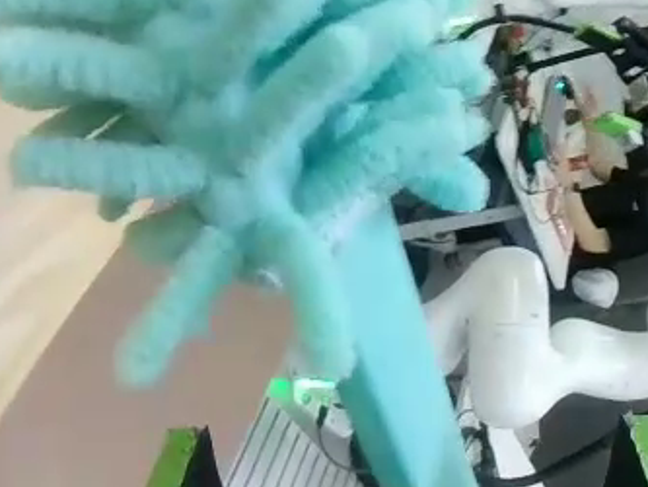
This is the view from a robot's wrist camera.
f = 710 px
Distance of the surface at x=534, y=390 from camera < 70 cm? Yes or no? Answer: No.
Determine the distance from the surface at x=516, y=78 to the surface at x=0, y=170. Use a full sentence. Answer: Measured in 3D, the distance from the surface at x=516, y=78 to the surface at x=0, y=170 is 215.1 cm.
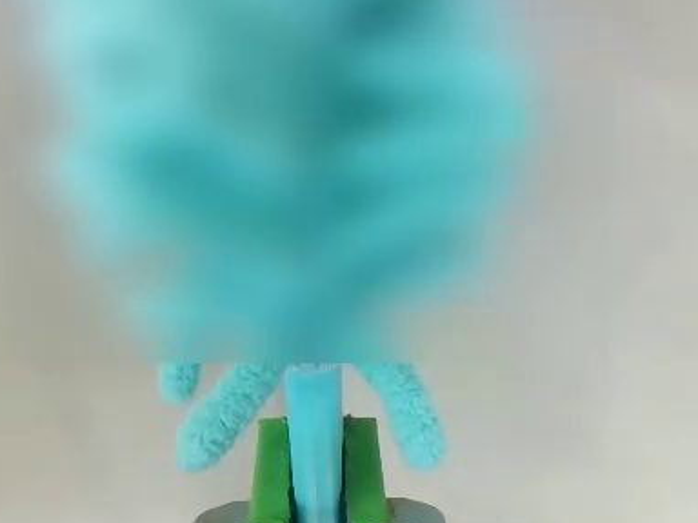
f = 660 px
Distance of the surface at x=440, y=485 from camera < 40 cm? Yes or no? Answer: Yes.
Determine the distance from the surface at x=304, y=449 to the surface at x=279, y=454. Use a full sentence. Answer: Measured in 3D, the distance from the surface at x=304, y=449 to the surface at x=279, y=454 is 1.0 cm.
